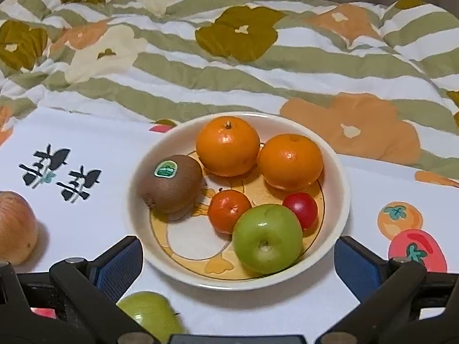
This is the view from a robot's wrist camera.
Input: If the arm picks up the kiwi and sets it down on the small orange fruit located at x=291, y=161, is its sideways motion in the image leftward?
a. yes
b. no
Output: b.
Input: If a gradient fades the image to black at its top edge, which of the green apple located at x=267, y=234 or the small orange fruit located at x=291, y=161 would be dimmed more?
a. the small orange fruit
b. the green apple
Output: a.
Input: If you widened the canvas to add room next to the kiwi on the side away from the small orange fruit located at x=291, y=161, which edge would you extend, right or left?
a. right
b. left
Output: b.
